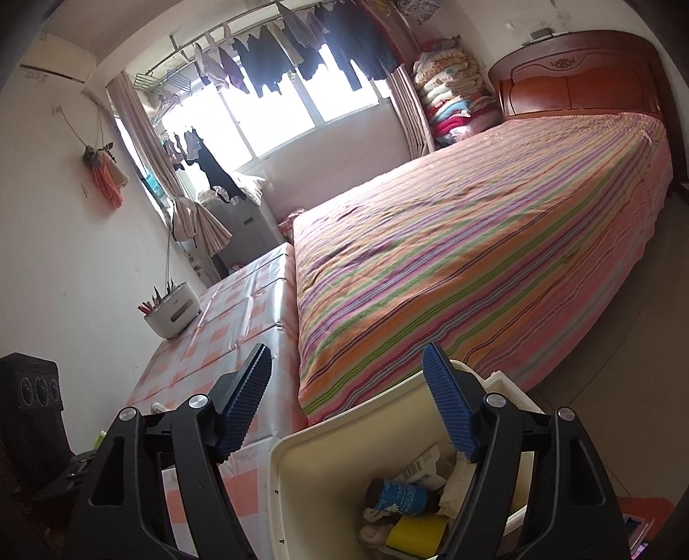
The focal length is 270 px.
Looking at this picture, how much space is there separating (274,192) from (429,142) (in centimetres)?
168.7

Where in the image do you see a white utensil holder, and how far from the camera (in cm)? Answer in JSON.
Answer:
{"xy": [172, 315], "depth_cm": 73.4}

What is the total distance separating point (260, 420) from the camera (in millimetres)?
280

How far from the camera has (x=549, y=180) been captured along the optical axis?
44.7cm

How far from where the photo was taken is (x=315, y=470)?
0.768ft

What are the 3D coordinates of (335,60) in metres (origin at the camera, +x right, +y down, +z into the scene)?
(-0.104, -2.099, 1.853)

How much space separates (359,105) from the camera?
2.466 m

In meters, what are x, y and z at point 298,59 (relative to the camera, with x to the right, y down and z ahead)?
(-0.391, -1.838, 1.579)

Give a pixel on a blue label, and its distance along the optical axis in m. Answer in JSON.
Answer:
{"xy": [401, 496], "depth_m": 0.225}

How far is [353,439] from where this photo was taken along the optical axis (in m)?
0.235

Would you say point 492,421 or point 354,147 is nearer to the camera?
point 492,421

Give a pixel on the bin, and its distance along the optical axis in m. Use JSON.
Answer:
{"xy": [345, 431], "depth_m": 0.231}

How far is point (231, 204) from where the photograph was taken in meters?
1.966

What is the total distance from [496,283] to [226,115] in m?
2.944

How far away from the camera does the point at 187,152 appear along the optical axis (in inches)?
61.19

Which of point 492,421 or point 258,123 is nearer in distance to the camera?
point 492,421

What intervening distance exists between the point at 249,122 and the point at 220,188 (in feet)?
3.570

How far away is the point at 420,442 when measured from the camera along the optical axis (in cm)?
25.7

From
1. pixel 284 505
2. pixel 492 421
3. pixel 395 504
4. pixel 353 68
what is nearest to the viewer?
pixel 492 421

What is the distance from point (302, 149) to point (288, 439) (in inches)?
109.09
